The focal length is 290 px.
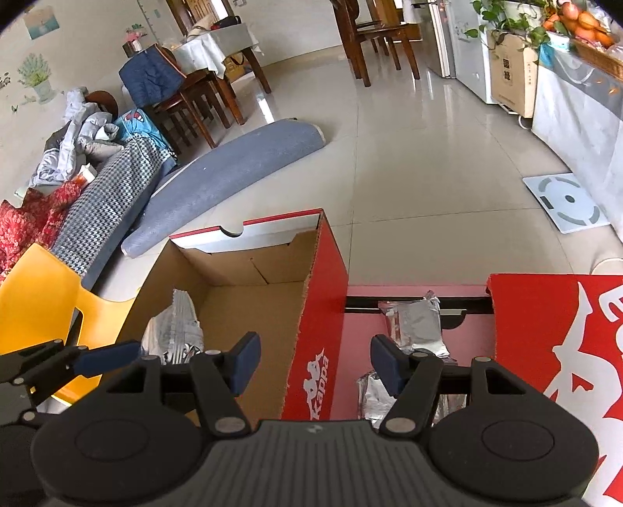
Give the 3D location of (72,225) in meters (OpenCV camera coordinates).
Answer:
(-1.054, -0.191, 0.932)

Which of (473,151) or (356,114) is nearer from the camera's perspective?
(473,151)

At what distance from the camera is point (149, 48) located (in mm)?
1100

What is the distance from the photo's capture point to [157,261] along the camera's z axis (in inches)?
14.05

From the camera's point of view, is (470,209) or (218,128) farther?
(218,128)

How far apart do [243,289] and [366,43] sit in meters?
3.649

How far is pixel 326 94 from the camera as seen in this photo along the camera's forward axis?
1770 millimetres

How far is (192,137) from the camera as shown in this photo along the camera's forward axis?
2.128 m

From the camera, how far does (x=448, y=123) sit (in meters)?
1.090

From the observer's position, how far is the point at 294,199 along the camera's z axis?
1016 millimetres

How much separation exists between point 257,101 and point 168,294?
241.7 cm

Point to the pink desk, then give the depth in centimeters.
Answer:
(362,332), 33.1 centimeters

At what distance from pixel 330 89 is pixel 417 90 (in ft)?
2.272

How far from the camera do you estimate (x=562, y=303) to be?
0.219 m

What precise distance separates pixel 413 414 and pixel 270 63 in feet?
13.942

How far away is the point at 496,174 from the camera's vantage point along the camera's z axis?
797mm

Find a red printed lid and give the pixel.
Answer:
(561, 351)

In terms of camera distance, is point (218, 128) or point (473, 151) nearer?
point (473, 151)

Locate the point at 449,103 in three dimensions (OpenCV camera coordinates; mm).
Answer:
(721, -883, 1238)
